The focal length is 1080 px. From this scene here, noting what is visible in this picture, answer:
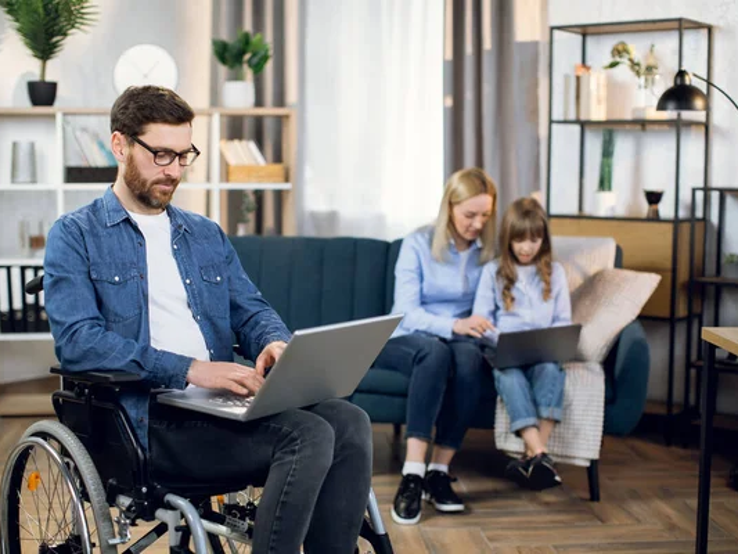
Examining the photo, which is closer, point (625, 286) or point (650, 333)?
point (625, 286)

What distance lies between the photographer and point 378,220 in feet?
16.8

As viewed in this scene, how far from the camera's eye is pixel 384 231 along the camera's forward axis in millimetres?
5121

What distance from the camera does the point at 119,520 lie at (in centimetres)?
203

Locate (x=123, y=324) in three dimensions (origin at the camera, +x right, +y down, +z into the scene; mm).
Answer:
(-494, 96, 2179)

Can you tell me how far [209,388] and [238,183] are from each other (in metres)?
2.60

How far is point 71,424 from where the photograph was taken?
217 cm

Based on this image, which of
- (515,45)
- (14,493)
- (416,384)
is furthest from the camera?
(515,45)

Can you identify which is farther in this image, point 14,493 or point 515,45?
point 515,45

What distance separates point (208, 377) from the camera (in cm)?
210

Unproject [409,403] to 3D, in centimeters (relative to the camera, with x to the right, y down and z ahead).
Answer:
(12, 39, 332)

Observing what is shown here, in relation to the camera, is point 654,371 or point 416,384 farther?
point 654,371

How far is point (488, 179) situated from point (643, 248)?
1.04 m

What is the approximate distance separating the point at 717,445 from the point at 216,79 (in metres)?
2.75

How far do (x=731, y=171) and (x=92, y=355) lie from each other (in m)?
3.07

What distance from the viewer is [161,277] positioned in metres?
2.27

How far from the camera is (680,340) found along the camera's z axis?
4.50 m

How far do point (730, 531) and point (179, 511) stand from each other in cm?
181

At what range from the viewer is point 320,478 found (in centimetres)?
198

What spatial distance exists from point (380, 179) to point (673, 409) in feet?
5.57

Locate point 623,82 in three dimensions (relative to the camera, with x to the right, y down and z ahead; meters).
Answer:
(1.08, -0.82, 4.59)

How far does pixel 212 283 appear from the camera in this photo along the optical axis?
234 centimetres

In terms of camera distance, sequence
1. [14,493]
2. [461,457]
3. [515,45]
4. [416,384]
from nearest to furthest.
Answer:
1. [14,493]
2. [416,384]
3. [461,457]
4. [515,45]
